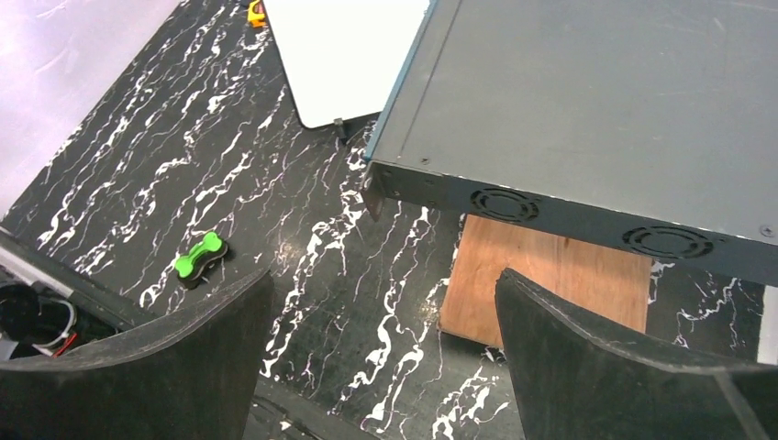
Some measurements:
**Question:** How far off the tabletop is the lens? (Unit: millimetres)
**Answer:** The lens's height over the tabletop is 499 millimetres.

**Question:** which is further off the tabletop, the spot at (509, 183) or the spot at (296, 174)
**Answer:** The one that's higher is the spot at (509, 183).

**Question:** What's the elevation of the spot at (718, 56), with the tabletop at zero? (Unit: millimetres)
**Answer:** Relative to the tabletop, the height of the spot at (718, 56) is 318 millimetres.

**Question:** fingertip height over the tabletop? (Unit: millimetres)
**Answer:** The fingertips are 360 millimetres off the tabletop.

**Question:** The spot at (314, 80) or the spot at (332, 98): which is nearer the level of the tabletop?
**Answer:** The one that's lower is the spot at (332, 98).

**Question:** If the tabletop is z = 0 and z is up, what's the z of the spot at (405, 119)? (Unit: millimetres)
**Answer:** The spot at (405, 119) is 318 millimetres above the tabletop.

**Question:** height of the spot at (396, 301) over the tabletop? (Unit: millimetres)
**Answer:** Relative to the tabletop, the height of the spot at (396, 301) is 0 millimetres.

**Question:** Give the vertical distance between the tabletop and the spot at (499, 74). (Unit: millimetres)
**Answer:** Measured up from the tabletop, the spot at (499, 74) is at 318 millimetres.

